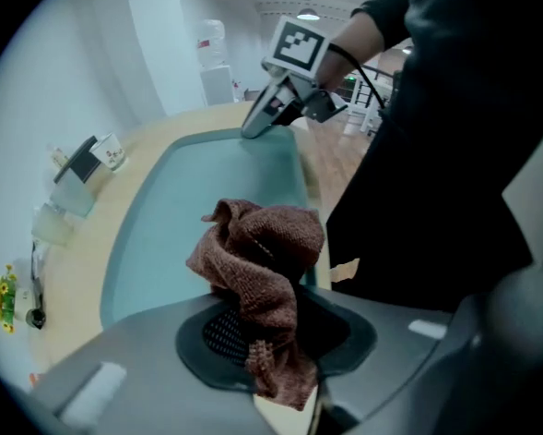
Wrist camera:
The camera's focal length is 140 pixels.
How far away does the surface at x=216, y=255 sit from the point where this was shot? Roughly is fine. ~0.08 m.
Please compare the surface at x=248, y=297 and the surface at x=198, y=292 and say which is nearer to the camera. The surface at x=248, y=297.
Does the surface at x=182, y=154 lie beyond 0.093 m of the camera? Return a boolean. True
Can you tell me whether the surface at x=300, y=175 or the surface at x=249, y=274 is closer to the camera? The surface at x=249, y=274.
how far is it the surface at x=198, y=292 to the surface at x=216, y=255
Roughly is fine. ~0.07 m.
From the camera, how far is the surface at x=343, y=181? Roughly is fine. ~1.25 m.
